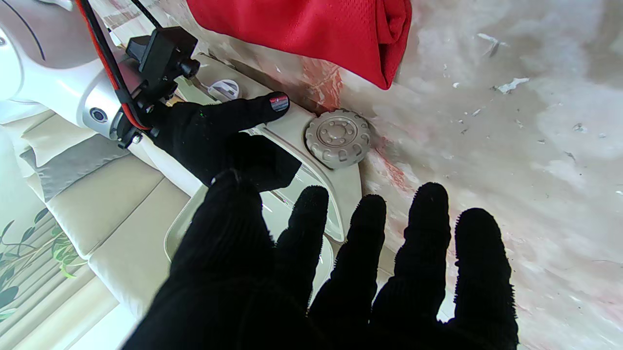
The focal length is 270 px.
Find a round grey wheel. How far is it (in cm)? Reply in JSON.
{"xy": [338, 131], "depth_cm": 22.5}
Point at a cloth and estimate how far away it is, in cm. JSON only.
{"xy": [347, 32], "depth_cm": 14.4}
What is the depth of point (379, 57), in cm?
14.8
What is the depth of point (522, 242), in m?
0.210
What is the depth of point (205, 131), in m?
0.208
